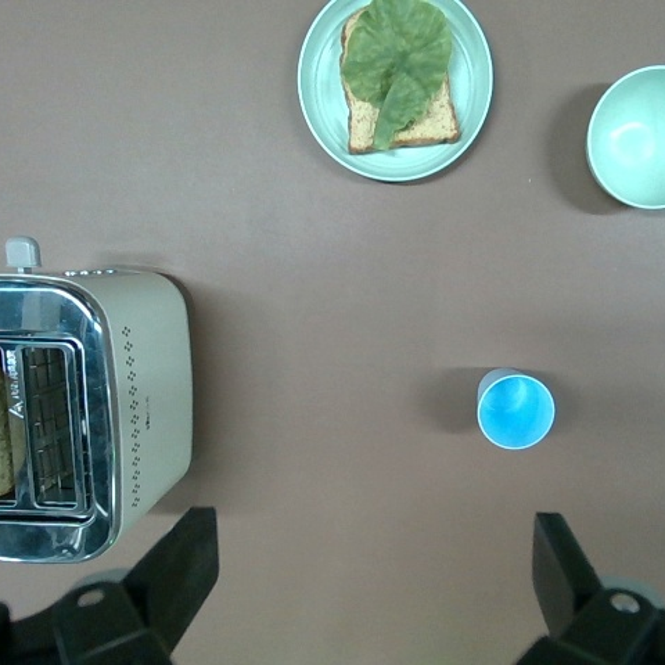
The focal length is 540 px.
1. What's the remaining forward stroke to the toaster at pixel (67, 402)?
29.7 centimeters in the pointing direction.
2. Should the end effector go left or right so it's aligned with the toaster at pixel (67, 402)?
Left, that's it.
